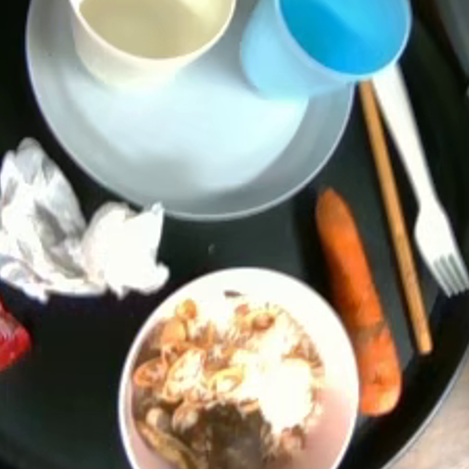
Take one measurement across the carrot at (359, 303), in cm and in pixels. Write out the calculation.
Physical span ~ 12.7 cm
Opposite edges: (329, 189), (387, 411)
Apparent span = sqrt((387 - 329)**2 + (411 - 189)**2) = 229 px
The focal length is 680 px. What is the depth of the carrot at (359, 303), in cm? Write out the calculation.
Distance from the camera = focal length * physical span / apparent span = 680 * 12.7 / 229 = 37.7 cm
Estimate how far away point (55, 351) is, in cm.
33.8
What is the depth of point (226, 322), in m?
0.354
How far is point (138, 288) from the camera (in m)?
0.325
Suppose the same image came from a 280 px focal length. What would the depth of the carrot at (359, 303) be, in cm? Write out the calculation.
Distance from the camera = focal length * physical span / apparent span = 280 * 12.7 / 229 = 15.5 cm
